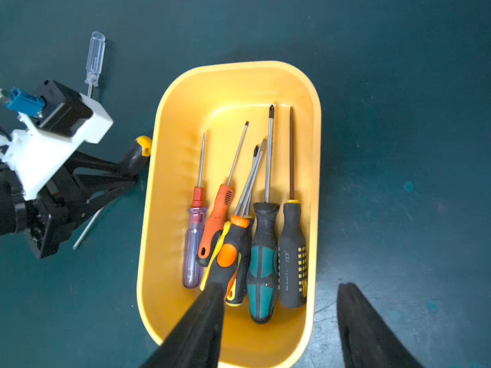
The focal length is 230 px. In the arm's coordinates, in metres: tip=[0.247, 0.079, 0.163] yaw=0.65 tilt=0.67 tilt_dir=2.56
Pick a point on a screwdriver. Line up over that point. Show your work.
Screwdriver: at (292, 247)
Where the gripper would land: (305, 257)
Offset right in the picture ~ -0.016 m
Offset up in the picture ~ 0.000 m
Picture right, in the arm's axes = (cos(yaw), sin(yaw)) = (cos(0.65), sin(0.65)) = (0.796, 0.605)
Picture up, in the arm's axes = (-sin(yaw), cos(yaw)) = (-0.605, 0.796)
Move = offset right * picture right + offset up * picture up = -0.016 * (0.796, 0.605) + 0.000 * (-0.605, 0.796) = (-0.013, -0.010) m
Target = tip + move = (0.247, 0.079) + (-0.013, -0.010) = (0.234, 0.069) m
Distance to move = sqrt((-0.013)**2 + (-0.010)**2) = 0.016 m
Lined up already (within 0.02 m)? 0.016 < 0.02, so yes
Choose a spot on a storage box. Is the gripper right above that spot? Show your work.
Storage box: at (217, 96)
Where the gripper would land: (305, 257)
Offset right in the picture ~ -0.105 m
Offset up in the picture ~ 0.158 m
Picture right, in the arm's axes = (cos(yaw), sin(yaw)) = (cos(0.65), sin(0.65)) = (0.796, 0.605)
Picture up, in the arm's axes = (-sin(yaw), cos(yaw)) = (-0.605, 0.796)
Move = offset right * picture right + offset up * picture up = -0.105 * (0.796, 0.605) + 0.158 * (-0.605, 0.796) = (-0.179, 0.062) m
Target = tip + move = (0.247, 0.079) + (-0.179, 0.062) = (0.068, 0.141) m
Distance to move = sqrt((-0.179)**2 + 0.062**2) = 0.189 m
Lined up (within 0.02 m)? 0.189 >= 0.02, so no
